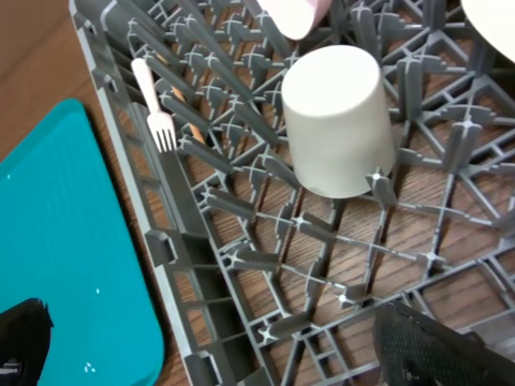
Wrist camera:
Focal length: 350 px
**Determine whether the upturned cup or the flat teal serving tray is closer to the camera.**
the upturned cup

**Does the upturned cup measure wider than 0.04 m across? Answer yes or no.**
yes

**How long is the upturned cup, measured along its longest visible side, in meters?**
0.102 m

